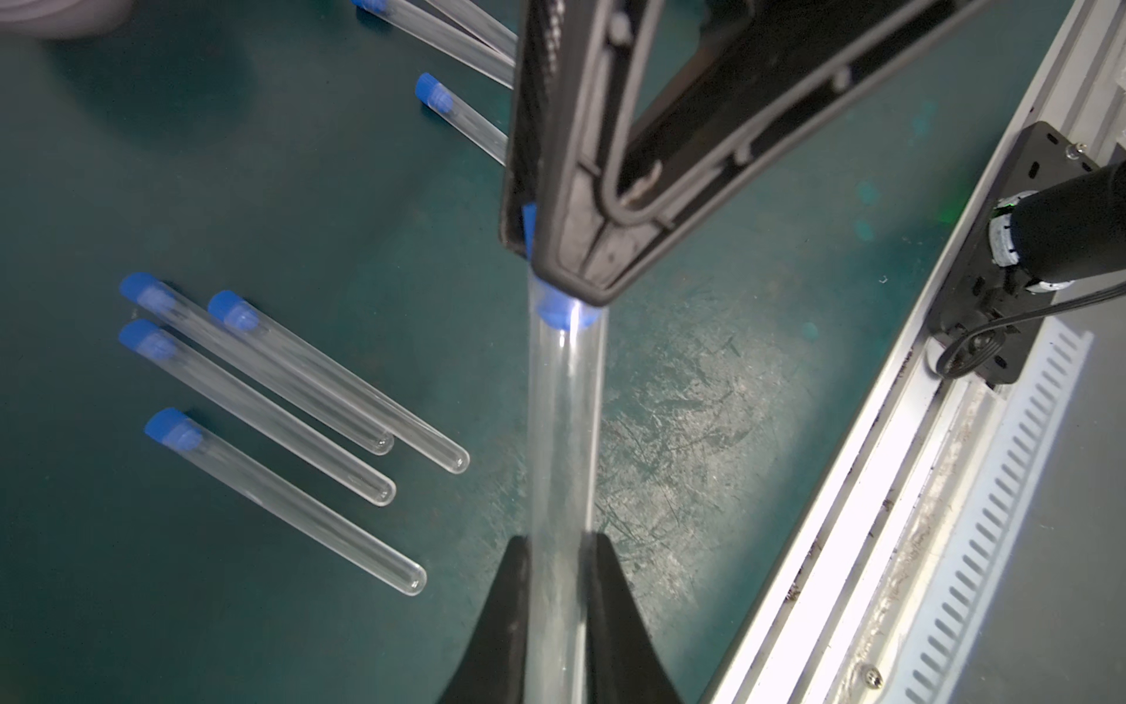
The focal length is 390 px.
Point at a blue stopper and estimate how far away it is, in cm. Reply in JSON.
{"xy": [170, 426], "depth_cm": 20.6}
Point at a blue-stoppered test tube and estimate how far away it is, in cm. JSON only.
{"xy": [142, 335], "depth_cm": 20.9}
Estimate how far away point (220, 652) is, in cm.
19.6
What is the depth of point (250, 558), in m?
0.203
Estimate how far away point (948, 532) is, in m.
0.256
